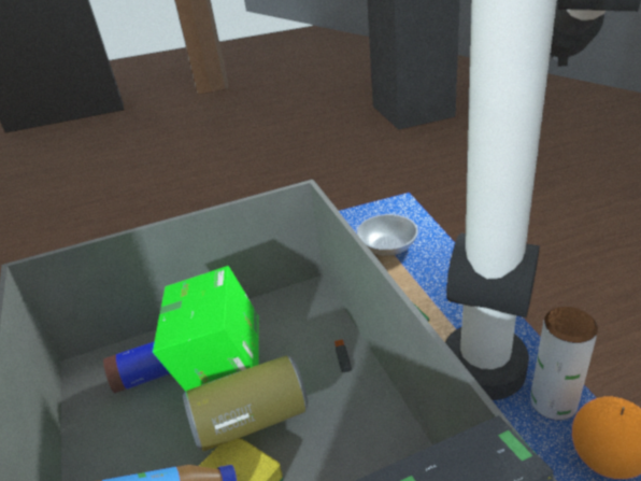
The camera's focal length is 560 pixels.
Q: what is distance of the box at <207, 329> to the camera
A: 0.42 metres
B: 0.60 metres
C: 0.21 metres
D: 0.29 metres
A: B
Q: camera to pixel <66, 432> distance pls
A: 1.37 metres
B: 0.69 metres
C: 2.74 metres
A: B
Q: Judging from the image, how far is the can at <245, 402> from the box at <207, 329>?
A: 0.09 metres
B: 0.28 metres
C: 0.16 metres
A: A
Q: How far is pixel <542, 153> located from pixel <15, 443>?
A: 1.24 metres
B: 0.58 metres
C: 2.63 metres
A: C
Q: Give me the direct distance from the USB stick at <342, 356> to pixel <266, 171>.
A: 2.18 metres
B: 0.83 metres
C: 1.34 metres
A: A
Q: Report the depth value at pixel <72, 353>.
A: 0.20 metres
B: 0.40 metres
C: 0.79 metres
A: C
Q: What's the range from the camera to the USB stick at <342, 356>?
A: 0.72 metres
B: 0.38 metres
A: A
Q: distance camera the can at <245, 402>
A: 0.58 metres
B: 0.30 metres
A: A
